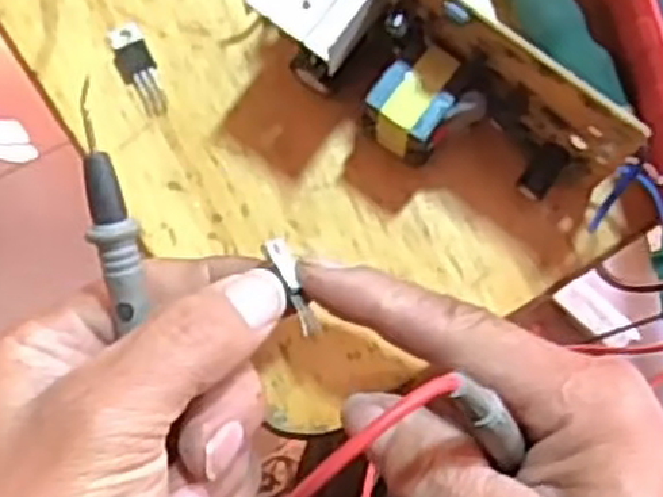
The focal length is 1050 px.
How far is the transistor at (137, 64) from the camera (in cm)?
33.2
